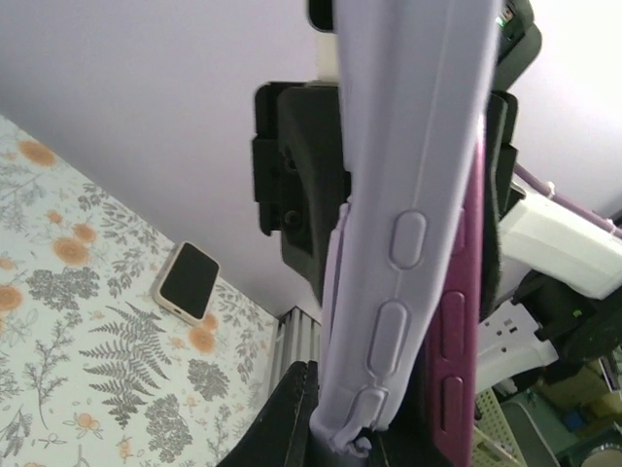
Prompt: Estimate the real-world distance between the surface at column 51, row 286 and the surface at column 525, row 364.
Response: 50.2 cm.

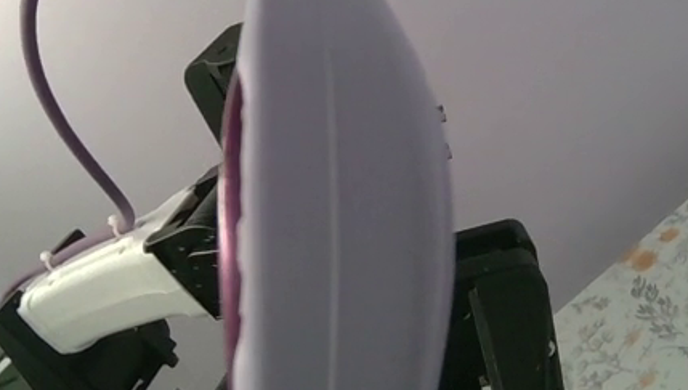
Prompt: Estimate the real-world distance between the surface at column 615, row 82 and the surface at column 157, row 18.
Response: 53.0 cm.

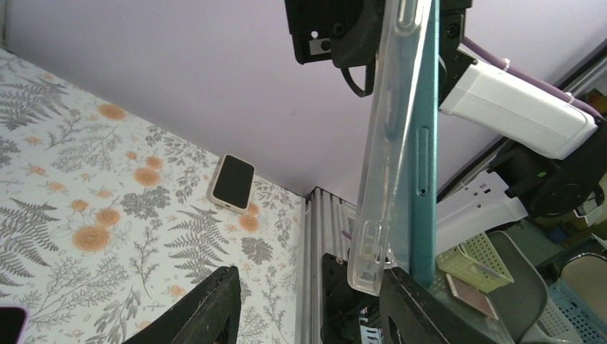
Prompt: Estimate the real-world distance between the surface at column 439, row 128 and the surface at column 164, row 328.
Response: 73.5 cm.

